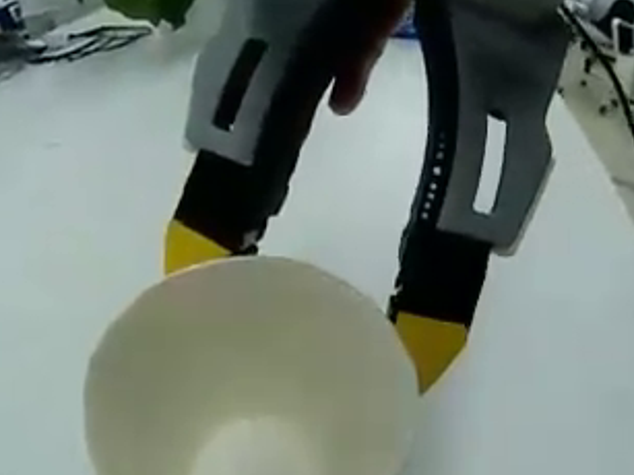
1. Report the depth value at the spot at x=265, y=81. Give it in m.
~0.114 m.
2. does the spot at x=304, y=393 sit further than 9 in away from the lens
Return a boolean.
False
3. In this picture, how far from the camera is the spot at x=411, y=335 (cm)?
~11.3 cm.
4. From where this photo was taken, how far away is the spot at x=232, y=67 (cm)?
~11.5 cm.
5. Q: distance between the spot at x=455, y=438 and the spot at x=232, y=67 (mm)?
~194 mm.
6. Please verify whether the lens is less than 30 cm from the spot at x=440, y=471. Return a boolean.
True
